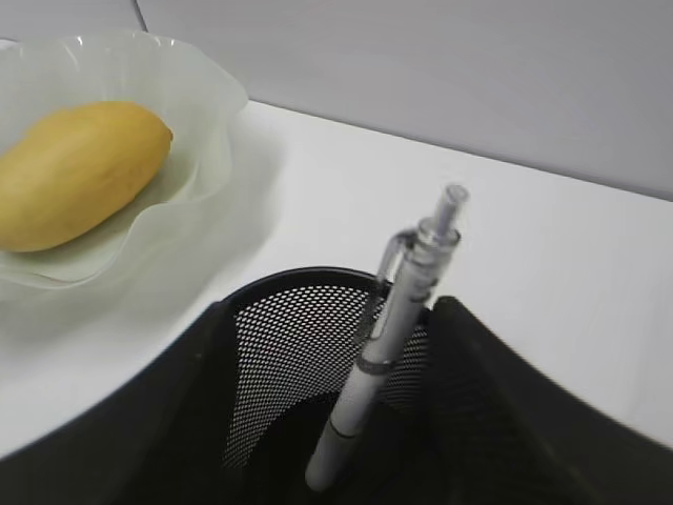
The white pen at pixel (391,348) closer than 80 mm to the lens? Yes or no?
no
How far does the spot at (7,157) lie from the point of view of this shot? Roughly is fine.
Around 274 mm.
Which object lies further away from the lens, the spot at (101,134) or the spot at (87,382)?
Probably the spot at (101,134).
